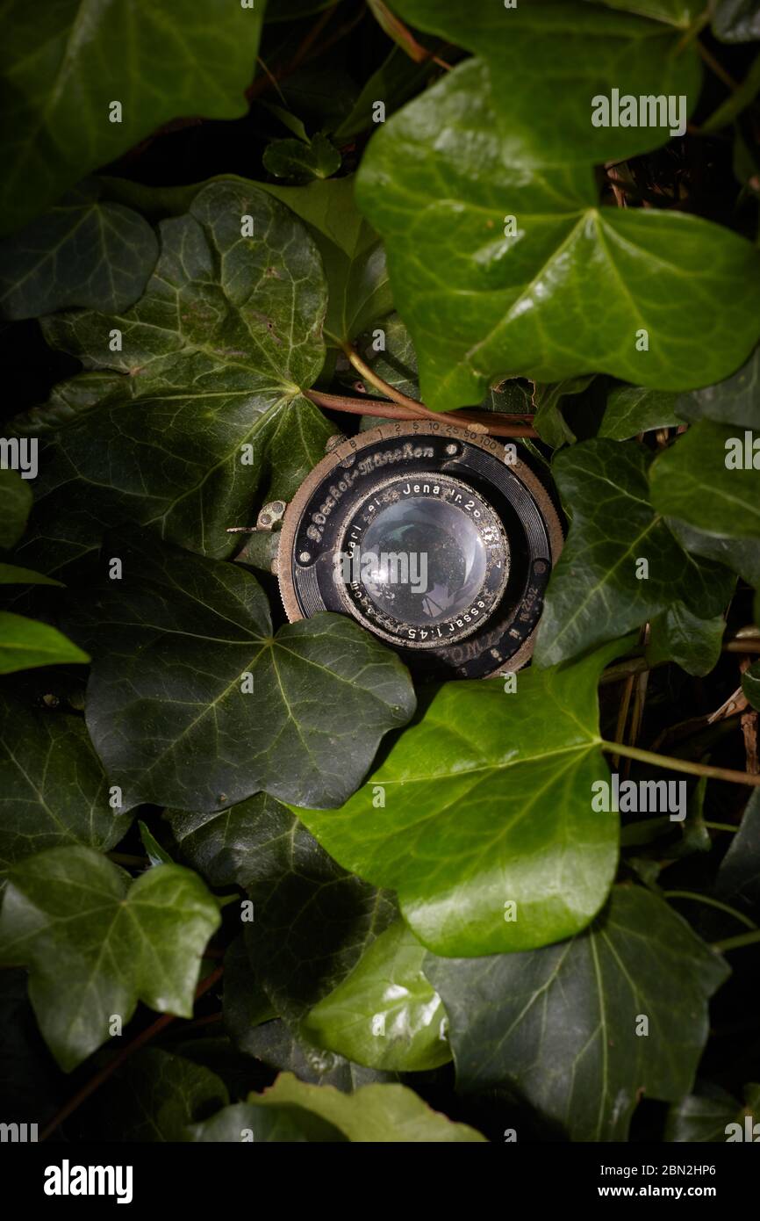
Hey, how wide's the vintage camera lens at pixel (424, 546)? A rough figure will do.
Looks like 5 cm.
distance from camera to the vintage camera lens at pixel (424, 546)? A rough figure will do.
It's roughly 24 cm from the lens.
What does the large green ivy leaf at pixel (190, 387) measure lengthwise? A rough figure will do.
Around 8 cm, longest side.
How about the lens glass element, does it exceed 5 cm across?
no
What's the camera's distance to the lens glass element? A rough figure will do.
Depth: 24 cm.
